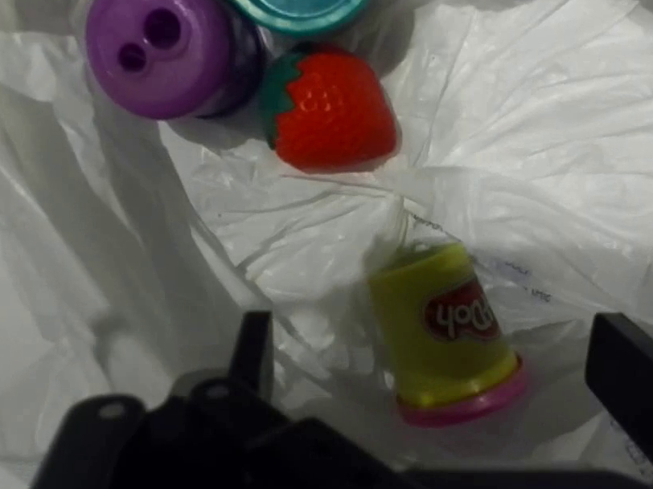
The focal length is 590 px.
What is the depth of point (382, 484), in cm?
8.3
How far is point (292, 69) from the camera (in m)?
0.19
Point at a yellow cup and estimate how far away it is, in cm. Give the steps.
Position in the image: (453, 357)
Edges: (385, 340), (491, 311)
Size in pixels = √((491 - 385)² + (340 - 311)²) = 110 px
Actual size ≈ 4.1 cm
Distance = focal length × actual size / size in pixels = 590 × 4.1 / 110 = 22.0 cm
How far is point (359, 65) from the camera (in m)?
0.20
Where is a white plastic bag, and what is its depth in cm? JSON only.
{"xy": [610, 92], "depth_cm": 21.5}
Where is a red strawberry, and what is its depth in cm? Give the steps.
Position in the image: (331, 132)
Edges: (263, 120), (382, 94)
Size in pixels = √((382 - 263)² + (120 - 94)²) = 122 px
Actual size ≈ 4.2 cm
Distance = focal length × actual size / size in pixels = 590 × 4.2 / 122 = 20.3 cm
